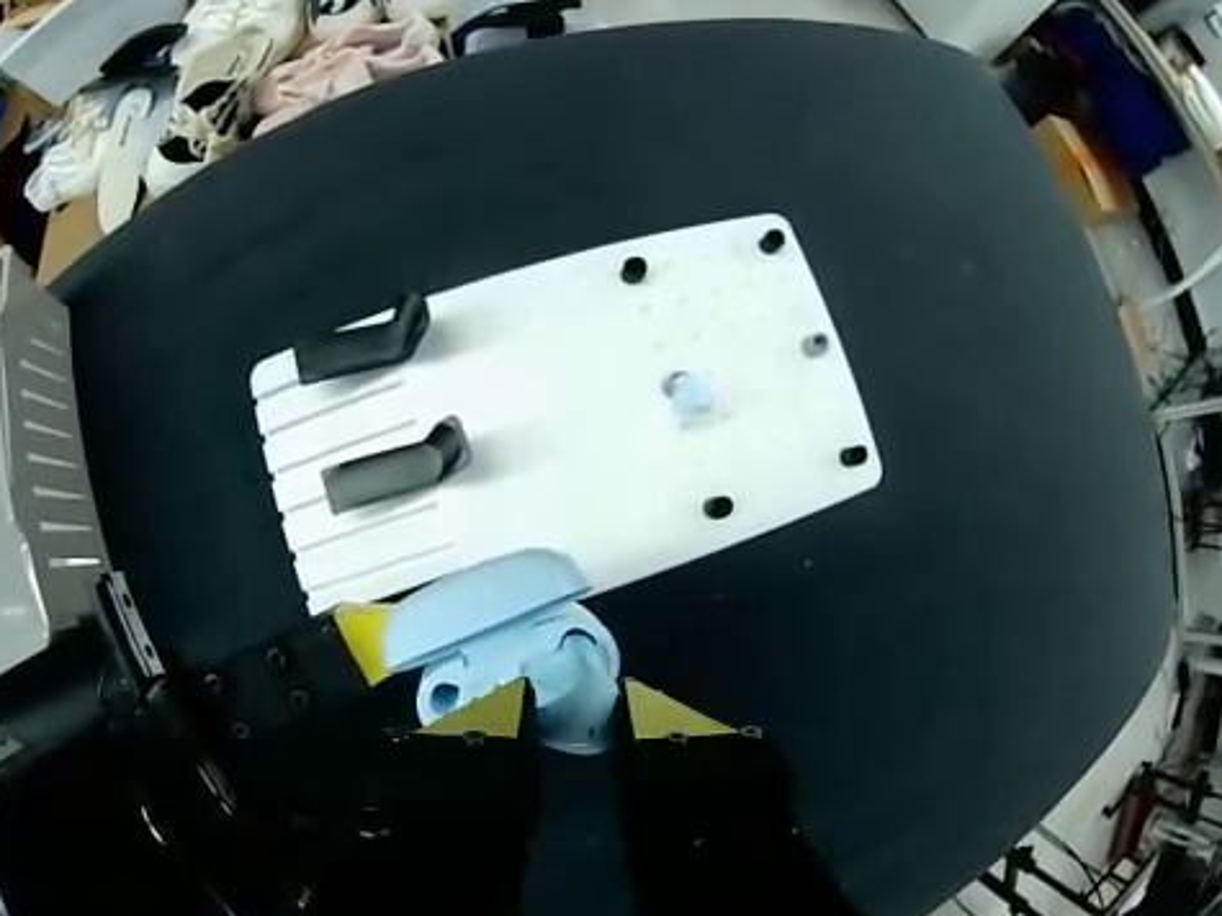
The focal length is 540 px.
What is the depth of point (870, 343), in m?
0.27
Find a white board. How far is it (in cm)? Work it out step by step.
Location: (592, 338)
Opposite edges: (508, 273), (613, 588)
Span in pixels = sqrt((613 - 508)^2 + (588 - 273)^2) = 332 px
Physical span: about 15.9 cm
Depth = focal length * physical span / span in pixels = 540 * 15.9 / 332 = 25.9 cm
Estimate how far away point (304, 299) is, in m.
0.25
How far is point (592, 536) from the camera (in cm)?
24.7
